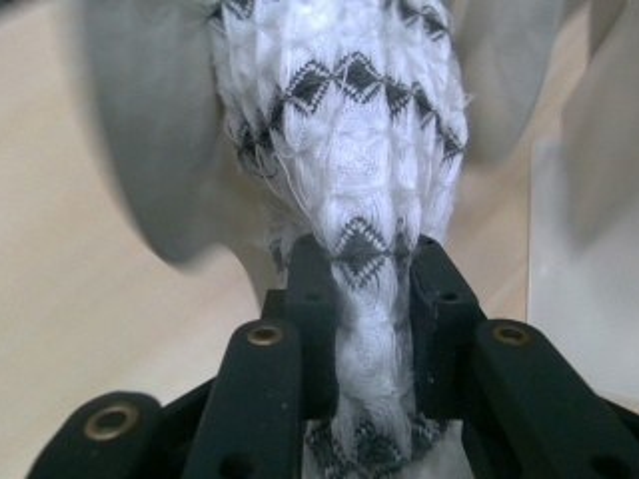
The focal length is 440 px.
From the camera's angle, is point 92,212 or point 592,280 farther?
point 92,212

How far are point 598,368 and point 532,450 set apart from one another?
17.3cm

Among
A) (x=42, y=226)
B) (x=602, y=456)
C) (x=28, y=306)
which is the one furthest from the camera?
(x=42, y=226)

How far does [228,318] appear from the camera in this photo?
20.4cm

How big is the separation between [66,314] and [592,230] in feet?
0.87

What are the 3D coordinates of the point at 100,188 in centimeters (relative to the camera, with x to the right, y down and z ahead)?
(-12.2, -2.8, 24.1)

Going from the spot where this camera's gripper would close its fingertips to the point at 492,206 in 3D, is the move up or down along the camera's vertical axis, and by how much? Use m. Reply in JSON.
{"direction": "up", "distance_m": 0.025}

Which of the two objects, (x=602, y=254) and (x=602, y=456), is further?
(x=602, y=254)

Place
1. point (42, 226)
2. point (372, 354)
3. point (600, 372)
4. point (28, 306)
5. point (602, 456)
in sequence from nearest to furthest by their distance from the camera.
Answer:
point (602, 456) → point (372, 354) → point (600, 372) → point (28, 306) → point (42, 226)

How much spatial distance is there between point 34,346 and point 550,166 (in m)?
0.28

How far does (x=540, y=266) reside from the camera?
21.3cm

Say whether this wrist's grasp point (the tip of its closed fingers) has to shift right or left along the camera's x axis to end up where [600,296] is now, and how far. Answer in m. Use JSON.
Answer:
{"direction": "right", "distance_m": 0.124}

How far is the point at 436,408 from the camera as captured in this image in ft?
0.26

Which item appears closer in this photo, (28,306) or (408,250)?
(408,250)

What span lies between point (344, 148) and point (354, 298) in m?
0.03

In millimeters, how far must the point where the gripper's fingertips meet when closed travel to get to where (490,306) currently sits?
117

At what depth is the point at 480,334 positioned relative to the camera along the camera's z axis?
2.82 inches

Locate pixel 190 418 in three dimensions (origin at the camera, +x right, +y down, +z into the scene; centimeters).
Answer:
(-2.0, 2.8, 6.7)

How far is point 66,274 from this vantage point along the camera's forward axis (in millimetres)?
216

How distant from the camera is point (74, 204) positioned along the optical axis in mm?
236

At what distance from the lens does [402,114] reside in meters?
0.09

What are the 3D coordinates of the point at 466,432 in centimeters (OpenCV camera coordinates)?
(2.6, 3.4, 7.7)

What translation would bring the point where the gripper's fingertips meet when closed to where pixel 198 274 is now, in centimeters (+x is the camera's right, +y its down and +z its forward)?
(-6.9, 1.0, 10.1)

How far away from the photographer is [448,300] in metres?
0.08

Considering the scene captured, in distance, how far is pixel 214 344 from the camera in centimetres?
19.8

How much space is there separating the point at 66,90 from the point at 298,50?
0.25m

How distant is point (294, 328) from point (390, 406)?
0.03m
